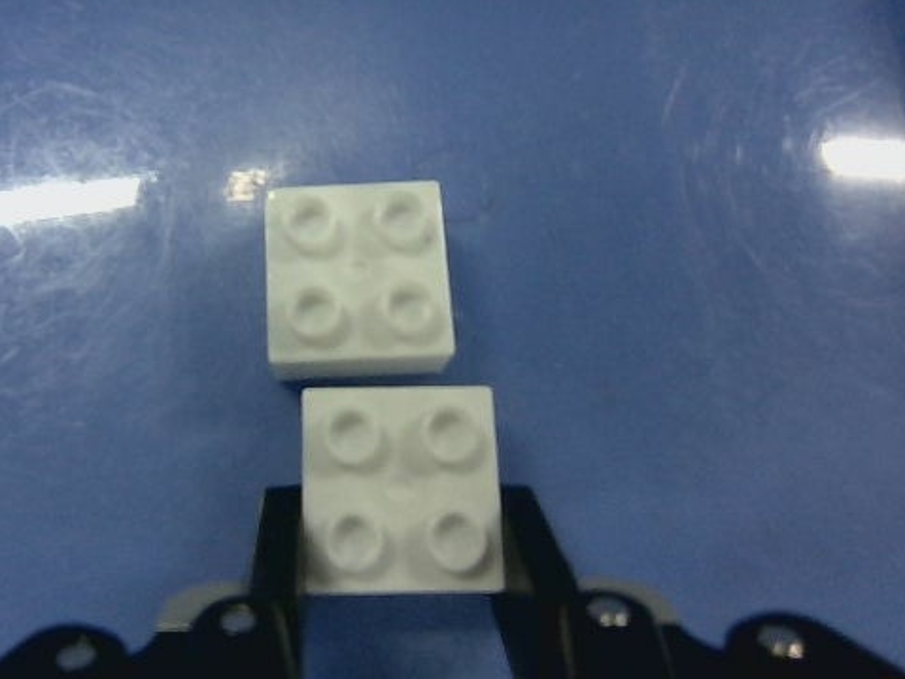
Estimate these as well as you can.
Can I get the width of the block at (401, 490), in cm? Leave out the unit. 3.2
